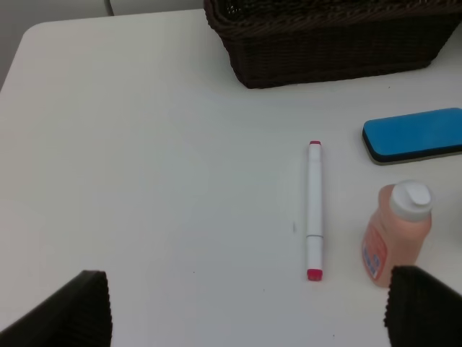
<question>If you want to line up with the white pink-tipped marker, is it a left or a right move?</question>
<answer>Right.</answer>
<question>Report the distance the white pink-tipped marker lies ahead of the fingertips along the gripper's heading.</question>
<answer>26.0 centimetres.</answer>
